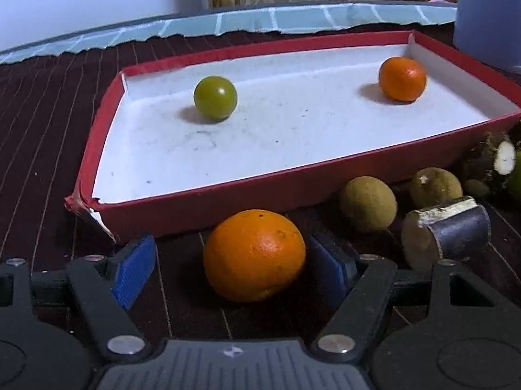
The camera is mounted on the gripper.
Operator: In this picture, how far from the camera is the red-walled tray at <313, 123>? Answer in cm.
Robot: 26 centimeters
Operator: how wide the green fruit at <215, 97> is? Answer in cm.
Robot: 3 centimeters
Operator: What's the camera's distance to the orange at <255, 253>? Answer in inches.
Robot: 5 inches
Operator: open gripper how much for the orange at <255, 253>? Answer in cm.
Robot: 4 centimeters
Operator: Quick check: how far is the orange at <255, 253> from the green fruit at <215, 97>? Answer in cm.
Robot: 16 centimeters
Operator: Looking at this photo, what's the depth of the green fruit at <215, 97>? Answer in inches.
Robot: 10 inches
